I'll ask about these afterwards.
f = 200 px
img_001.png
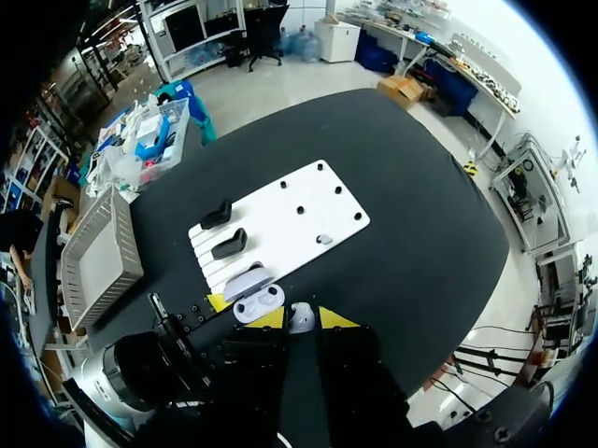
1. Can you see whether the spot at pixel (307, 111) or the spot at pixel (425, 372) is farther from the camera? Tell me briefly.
The spot at pixel (307, 111) sits farther back.
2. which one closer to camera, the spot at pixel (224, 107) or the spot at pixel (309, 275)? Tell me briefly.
The spot at pixel (309, 275), by the look of it.
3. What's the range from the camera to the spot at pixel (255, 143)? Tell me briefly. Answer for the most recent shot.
Depth: 40.3 cm.
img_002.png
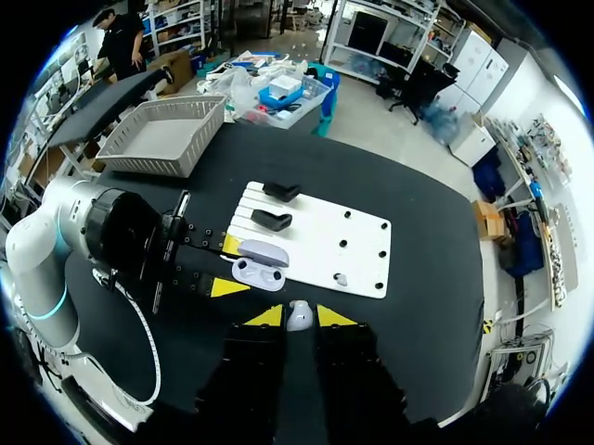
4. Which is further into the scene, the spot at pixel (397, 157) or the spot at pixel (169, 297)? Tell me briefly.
The spot at pixel (397, 157), by depth.
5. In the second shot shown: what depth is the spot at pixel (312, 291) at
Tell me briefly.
About 31.5 cm from the camera.
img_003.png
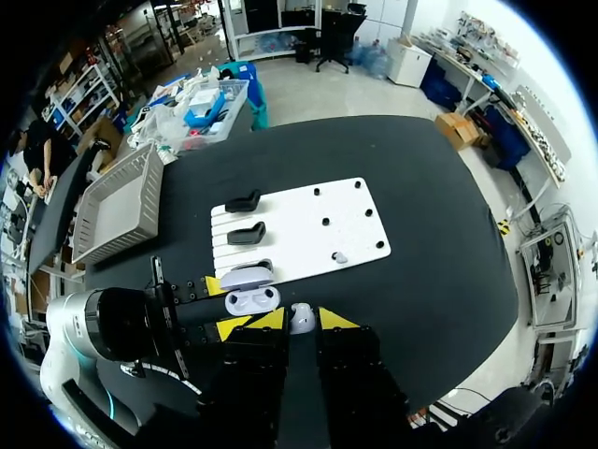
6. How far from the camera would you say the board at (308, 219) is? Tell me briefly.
33.8 cm.
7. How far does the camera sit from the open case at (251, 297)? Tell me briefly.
Looks like 16.4 cm.
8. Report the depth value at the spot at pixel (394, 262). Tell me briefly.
It's about 31.9 cm away.
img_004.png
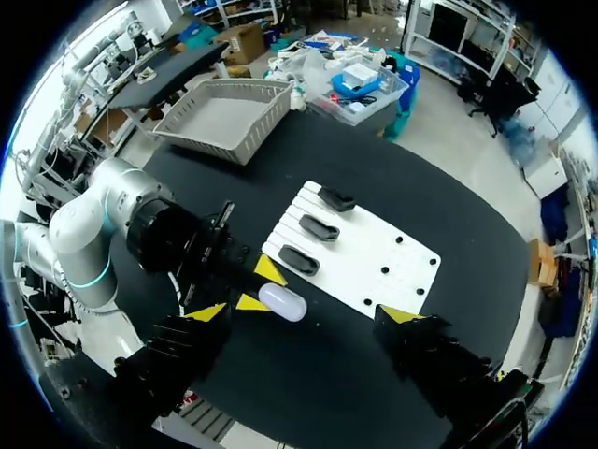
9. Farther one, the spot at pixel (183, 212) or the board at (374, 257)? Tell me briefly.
I think the board at (374, 257).
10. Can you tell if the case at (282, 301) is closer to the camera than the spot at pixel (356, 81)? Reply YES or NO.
YES
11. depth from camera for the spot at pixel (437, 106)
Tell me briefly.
141.1 cm from the camera.
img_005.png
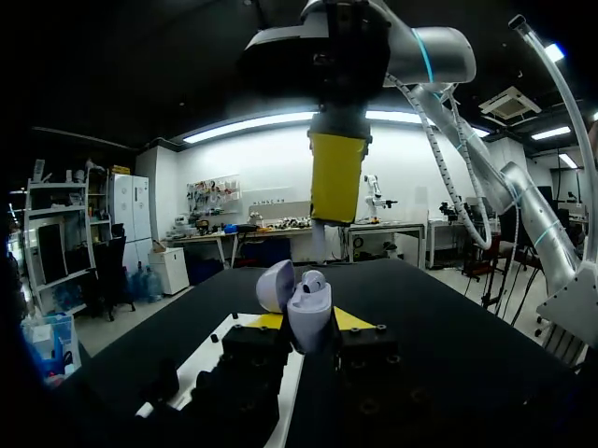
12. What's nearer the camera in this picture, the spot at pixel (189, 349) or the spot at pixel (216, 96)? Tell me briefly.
The closer one is the spot at pixel (189, 349).
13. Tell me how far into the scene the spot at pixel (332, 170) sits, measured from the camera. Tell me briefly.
That's 8.3 cm.
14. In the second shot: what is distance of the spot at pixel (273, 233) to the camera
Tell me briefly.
Roughly 33.6 cm.
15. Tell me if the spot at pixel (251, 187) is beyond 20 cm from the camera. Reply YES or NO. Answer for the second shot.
YES
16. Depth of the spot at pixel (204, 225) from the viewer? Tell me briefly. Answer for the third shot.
The depth is 34.5 cm.
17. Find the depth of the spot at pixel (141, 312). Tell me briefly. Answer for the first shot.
28.2 cm from the camera.
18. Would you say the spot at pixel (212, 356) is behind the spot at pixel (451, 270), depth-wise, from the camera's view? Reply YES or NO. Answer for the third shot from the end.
NO
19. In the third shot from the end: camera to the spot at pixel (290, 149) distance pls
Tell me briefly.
The camera is 40.4 cm from the spot at pixel (290, 149).
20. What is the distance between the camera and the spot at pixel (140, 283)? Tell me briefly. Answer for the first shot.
30.1 cm from the camera.
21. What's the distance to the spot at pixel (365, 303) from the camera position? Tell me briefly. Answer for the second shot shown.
I'd say 31.8 cm.
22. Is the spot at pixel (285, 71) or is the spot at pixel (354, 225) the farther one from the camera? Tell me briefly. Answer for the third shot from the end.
The spot at pixel (285, 71) is more distant.
